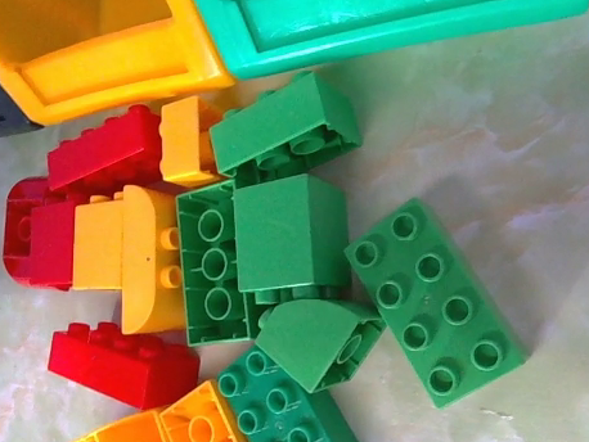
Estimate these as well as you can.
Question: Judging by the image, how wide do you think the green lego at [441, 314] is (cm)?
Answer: 3.2 centimetres.

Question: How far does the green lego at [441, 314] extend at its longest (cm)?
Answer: 6.2 centimetres.

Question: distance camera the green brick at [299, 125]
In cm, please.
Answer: 17.5 centimetres.

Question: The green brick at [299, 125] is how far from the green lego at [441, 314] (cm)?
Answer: 8.1 centimetres.

